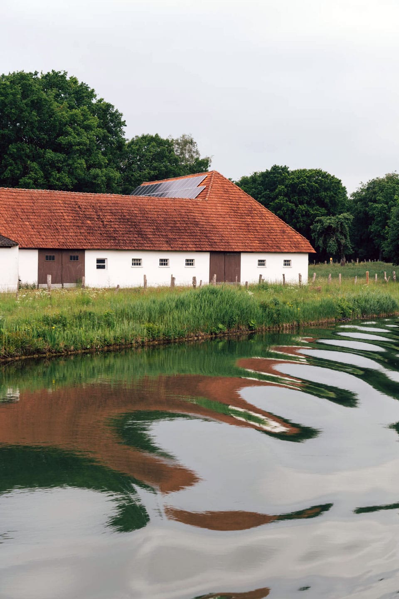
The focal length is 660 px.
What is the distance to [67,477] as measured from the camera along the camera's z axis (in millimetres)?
8688

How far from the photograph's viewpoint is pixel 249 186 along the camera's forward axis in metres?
78.6

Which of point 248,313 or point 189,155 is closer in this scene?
point 248,313

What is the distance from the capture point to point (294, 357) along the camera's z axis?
1856 cm

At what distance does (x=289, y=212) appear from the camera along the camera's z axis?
71.2m

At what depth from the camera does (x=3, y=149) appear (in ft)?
149

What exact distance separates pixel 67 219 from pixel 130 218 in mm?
3632

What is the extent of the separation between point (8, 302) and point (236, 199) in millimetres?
22366

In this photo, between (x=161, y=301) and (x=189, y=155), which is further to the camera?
(x=189, y=155)

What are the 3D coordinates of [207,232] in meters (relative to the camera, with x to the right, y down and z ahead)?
(0.46, -3.81, 37.22)

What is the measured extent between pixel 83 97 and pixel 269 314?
3383 cm

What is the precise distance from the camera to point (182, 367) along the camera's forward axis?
17.1m

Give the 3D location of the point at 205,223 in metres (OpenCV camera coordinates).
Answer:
(0.35, -4.40, 37.91)

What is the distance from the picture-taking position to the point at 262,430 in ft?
36.3

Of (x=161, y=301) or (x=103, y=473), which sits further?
(x=161, y=301)

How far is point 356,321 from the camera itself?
28.6 metres

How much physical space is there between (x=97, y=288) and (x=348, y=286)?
519 inches

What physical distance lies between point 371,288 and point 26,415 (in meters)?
26.2

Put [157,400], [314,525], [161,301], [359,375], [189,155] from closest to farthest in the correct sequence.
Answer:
[314,525]
[157,400]
[359,375]
[161,301]
[189,155]

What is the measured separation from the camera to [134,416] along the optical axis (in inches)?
472

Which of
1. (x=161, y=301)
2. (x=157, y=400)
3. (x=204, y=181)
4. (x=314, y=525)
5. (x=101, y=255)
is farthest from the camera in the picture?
(x=204, y=181)

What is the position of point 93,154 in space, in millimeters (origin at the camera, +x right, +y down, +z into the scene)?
(-7857, -10790, 48750)

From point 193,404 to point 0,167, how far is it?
3681cm
